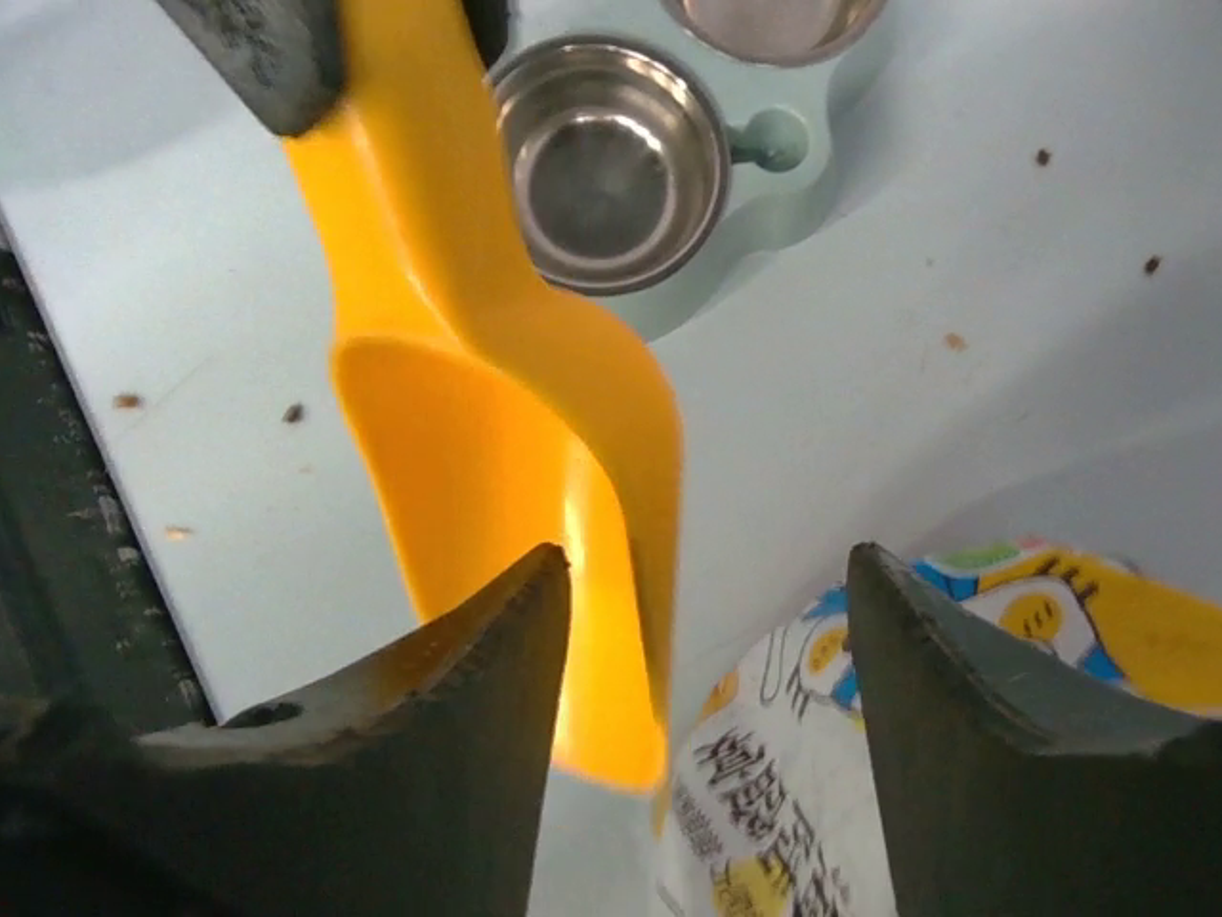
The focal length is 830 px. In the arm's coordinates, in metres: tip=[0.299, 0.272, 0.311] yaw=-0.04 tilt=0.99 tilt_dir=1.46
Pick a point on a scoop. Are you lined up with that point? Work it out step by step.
Scoop: at (503, 390)
Where the gripper would land if lowered straight down: (655, 550)
Gap right in the picture ≈ -0.033 m
Gap up in the picture ≈ 0.026 m
Picture right, in the arm's axes = (cos(yaw), sin(yaw)) = (cos(-0.04), sin(-0.04)) = (0.999, -0.040)
Picture up, in the arm's axes = (-sin(yaw), cos(yaw)) = (0.040, 0.999)
Move = gap right * picture right + gap up * picture up = -0.033 * (0.999, -0.040) + 0.026 * (0.040, 0.999) = (-0.032, 0.027) m
Target = tip + move = (0.299, 0.272) + (-0.032, 0.027) = (0.267, 0.299) m
Distance to move = sqrt((-0.032)^2 + 0.027^2) = 0.042 m
Lined up (within 0.02 m)? 0.042 >= 0.02, so no
